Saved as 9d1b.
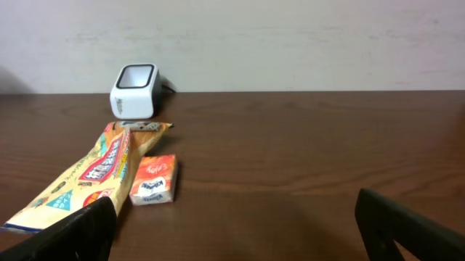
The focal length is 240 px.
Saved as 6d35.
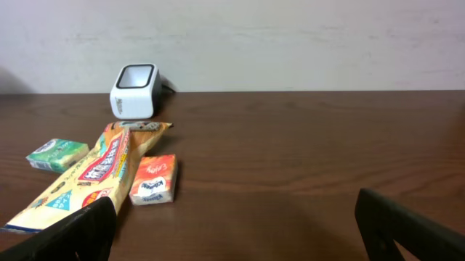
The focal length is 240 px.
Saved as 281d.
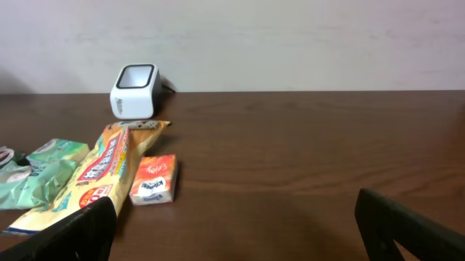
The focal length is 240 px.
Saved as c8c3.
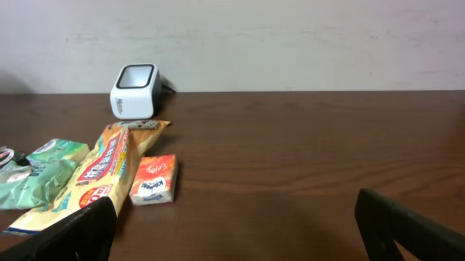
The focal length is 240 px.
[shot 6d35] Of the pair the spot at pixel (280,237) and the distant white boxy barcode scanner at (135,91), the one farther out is the distant white boxy barcode scanner at (135,91).
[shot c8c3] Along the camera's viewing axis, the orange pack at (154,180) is 305 millimetres out.
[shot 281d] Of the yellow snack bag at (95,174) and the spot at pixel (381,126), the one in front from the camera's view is the yellow snack bag at (95,174).
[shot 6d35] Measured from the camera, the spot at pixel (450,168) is 338 millimetres away.
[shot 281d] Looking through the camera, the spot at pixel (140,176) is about 312 millimetres away.
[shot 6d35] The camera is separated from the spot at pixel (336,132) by 427 millimetres.
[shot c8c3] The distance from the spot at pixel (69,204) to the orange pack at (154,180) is 98 millimetres.
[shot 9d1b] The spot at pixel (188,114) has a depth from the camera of 515 millimetres.
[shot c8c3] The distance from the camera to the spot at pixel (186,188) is 329 millimetres.
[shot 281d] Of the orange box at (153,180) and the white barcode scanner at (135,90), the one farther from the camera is the white barcode scanner.
